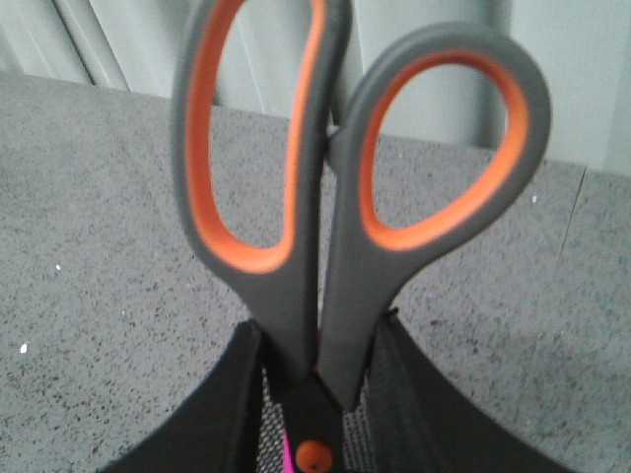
[request] The spot at x=207, y=98 vs the spot at x=293, y=64: is the first one nearer the camera?
[reply] yes
[request] nearer the camera? the spot at x=384, y=130 or the spot at x=411, y=18
[reply] Looks like the spot at x=411, y=18.
[request] Estimate the distance from the camera to the spot at x=478, y=401.
[reply] The depth is 23.0 cm.
[request] Estimate the distance that separates the spot at x=384, y=130 and the spot at x=7, y=187.
[reply] Roughly 34.9 cm in a straight line.
[request] Guess how far the spot at x=7, y=187 is from the lens.
[reply] Maybe 44.9 cm.
[request] please estimate depth for the spot at x=609, y=106
[reply] Estimated at 32.3 cm.
